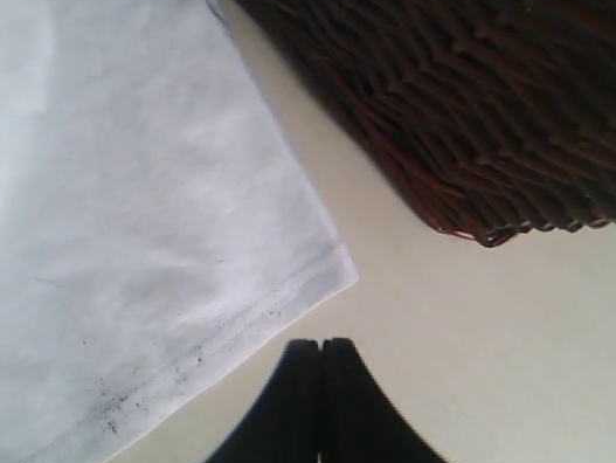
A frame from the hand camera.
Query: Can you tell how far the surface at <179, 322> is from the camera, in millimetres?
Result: 278 mm
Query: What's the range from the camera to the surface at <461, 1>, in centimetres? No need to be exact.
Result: 17 cm
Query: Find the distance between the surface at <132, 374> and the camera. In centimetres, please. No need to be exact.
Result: 27 cm
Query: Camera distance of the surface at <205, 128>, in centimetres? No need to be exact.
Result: 29 cm
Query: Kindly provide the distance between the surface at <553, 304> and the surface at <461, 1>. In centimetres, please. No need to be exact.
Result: 22 cm
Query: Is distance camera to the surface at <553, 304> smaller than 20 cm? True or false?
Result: False
